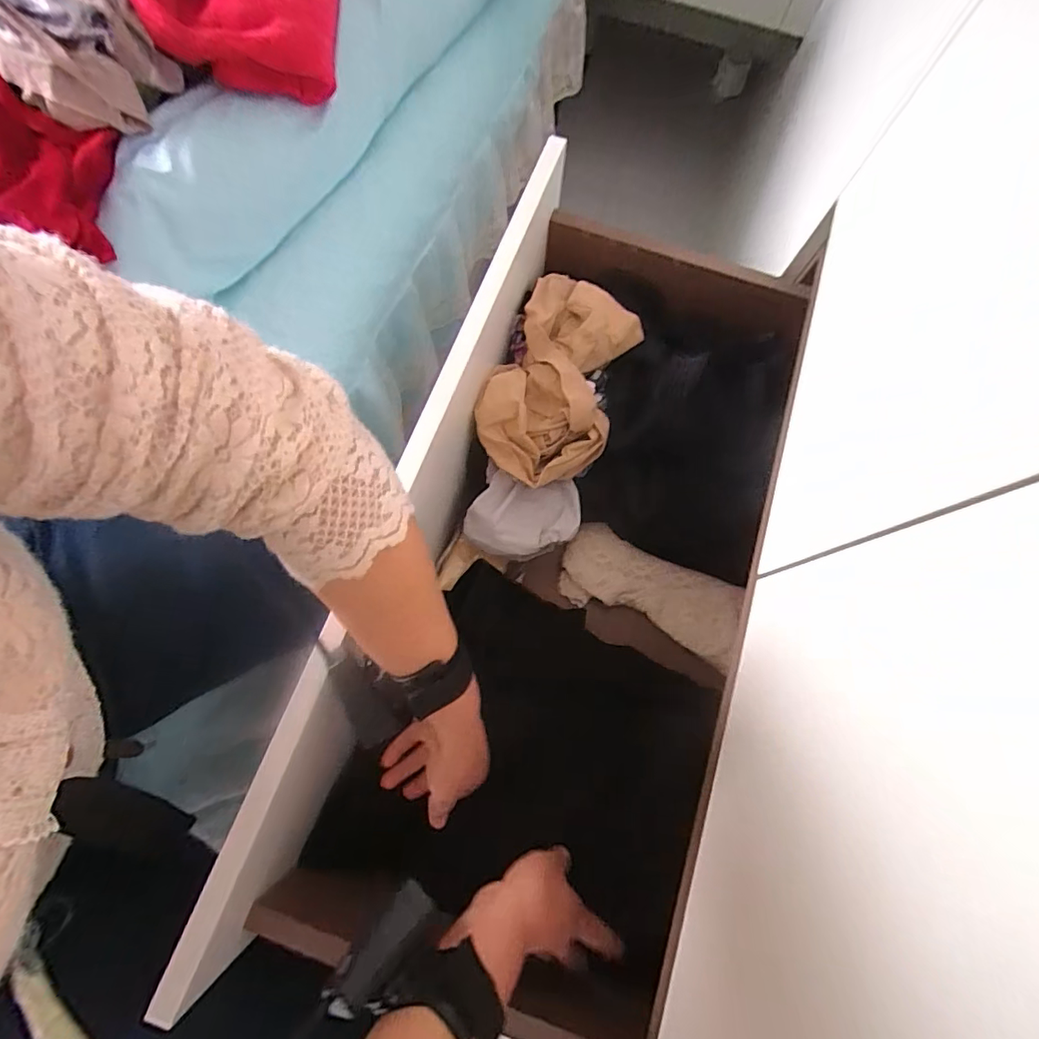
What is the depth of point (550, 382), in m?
0.539
